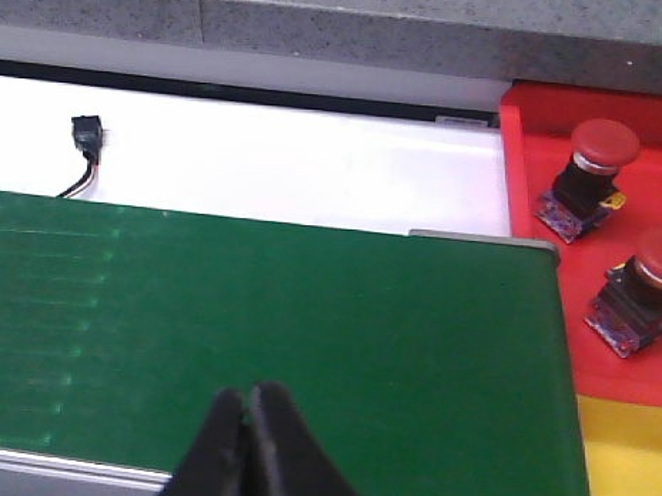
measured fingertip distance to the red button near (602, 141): 370 millimetres
